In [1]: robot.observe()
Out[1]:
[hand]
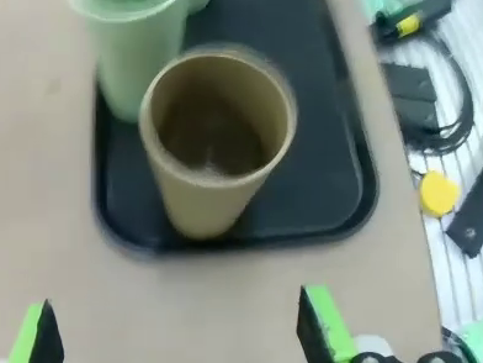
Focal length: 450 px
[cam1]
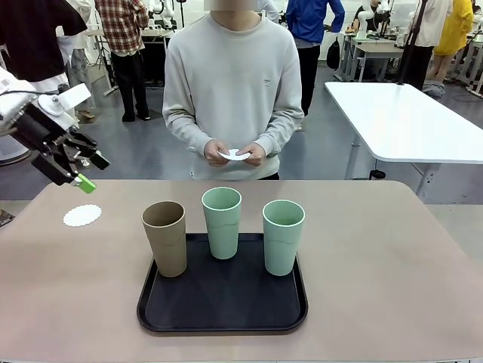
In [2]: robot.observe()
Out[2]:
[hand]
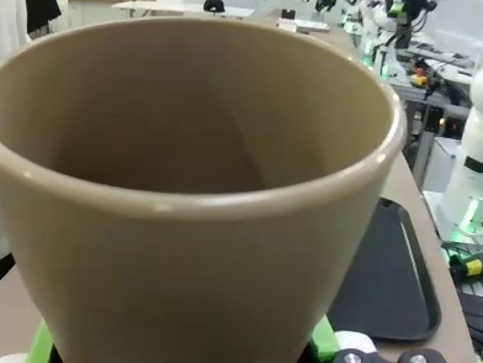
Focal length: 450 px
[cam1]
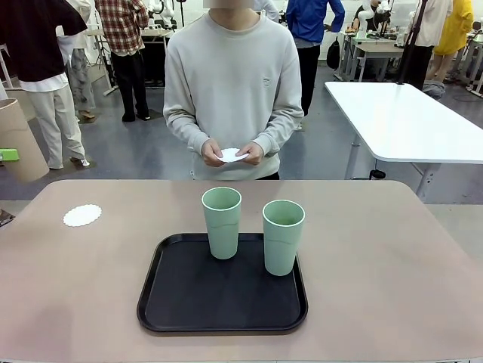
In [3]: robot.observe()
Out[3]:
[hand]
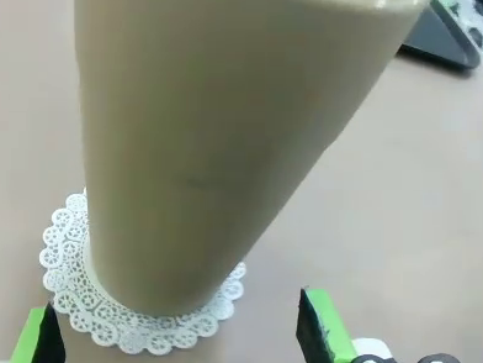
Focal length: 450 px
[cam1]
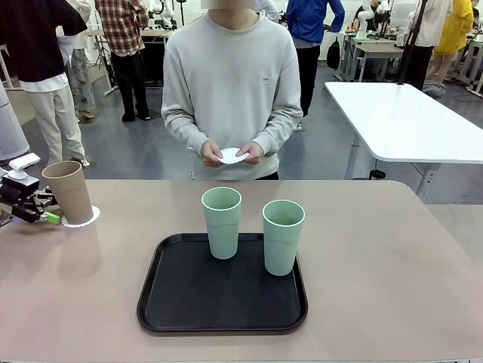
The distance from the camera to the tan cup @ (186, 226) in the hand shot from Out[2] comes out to 51 millimeters.
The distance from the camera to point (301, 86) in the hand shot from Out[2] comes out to 104 millimeters.
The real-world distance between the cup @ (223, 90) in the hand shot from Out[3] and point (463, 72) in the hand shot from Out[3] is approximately 460 millimeters.
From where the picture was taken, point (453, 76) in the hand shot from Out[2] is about 2264 millimeters away.
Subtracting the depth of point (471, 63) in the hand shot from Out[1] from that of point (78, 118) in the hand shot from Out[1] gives -292 millimeters.
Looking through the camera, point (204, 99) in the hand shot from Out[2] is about 113 millimeters away.
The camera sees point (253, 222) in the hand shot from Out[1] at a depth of 392 millimeters.
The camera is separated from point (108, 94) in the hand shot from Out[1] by 380 millimeters.
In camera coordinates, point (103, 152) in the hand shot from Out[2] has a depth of 109 millimeters.
